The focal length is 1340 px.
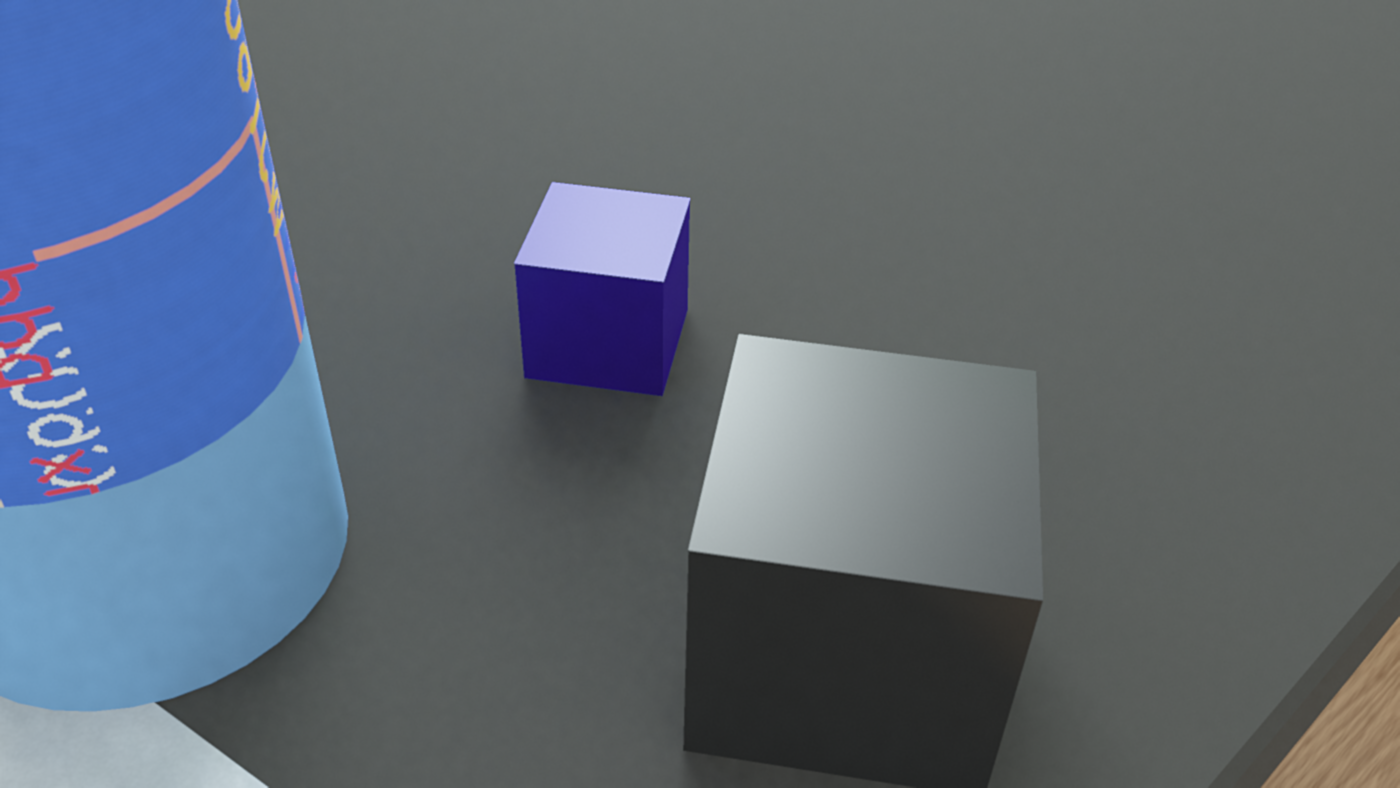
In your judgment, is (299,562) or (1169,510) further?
(1169,510)

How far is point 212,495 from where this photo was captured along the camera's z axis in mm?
169

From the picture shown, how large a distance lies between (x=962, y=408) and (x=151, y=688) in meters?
0.12

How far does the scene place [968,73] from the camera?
1.064 feet

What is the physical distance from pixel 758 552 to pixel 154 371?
2.83 inches

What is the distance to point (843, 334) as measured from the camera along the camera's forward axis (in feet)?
0.81

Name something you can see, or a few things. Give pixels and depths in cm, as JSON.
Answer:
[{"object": "block", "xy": [604, 288], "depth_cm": 22.0}]

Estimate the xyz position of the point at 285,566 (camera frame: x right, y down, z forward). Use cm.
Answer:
(-5.8, 2.4, 18.7)

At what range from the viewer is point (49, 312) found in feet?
0.46

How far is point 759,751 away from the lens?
0.582 feet

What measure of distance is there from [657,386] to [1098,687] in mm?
88

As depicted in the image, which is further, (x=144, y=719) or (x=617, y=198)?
(x=617, y=198)

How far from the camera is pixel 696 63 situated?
325 millimetres

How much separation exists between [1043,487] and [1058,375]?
0.096 ft

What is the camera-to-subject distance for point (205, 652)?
182mm

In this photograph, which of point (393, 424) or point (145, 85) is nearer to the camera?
point (145, 85)

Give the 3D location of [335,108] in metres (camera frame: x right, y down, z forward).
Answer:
(-0.083, -0.065, 0.305)

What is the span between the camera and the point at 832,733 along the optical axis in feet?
0.56
